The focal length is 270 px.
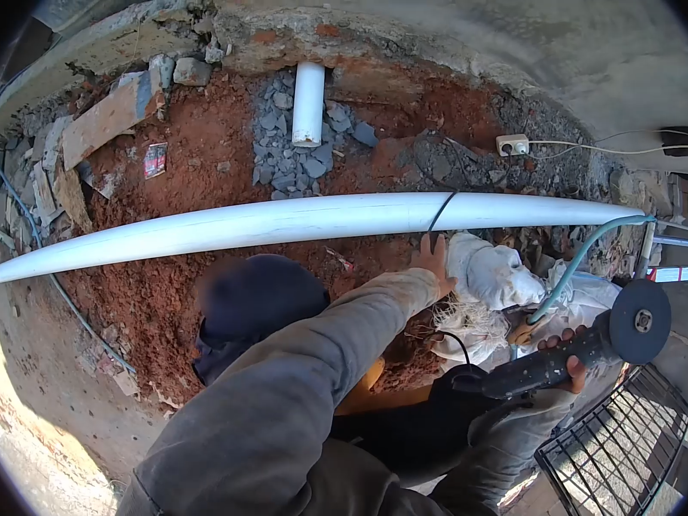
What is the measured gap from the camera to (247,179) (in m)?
0.73

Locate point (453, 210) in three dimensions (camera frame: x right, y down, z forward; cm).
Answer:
(23.5, -10.3, 52.8)

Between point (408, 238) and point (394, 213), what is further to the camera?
point (408, 238)

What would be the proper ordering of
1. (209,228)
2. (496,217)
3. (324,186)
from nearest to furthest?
(209,228) → (496,217) → (324,186)

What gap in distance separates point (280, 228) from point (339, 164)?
43.4 cm

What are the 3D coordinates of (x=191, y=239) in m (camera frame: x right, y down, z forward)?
(-0.317, -0.038, 0.482)

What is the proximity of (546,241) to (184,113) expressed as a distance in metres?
1.26

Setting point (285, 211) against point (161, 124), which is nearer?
point (285, 211)

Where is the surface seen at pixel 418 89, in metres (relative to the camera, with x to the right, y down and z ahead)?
(0.240, -0.561, 0.722)

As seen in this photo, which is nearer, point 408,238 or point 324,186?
point 408,238

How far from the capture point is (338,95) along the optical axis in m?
0.80

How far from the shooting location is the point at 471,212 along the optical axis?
53.8cm

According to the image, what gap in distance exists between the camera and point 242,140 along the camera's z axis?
2.354 ft

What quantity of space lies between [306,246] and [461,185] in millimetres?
478

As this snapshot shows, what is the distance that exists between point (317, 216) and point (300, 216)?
3.2cm

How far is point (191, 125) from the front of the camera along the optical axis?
635 millimetres

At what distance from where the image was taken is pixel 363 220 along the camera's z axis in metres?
0.51

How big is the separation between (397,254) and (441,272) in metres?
0.29

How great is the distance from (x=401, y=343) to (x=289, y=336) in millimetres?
553

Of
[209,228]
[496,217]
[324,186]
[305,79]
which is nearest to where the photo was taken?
[209,228]

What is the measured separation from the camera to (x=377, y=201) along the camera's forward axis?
0.51m

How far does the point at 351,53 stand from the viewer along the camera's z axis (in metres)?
0.56

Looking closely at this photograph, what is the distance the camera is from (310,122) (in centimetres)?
69.0
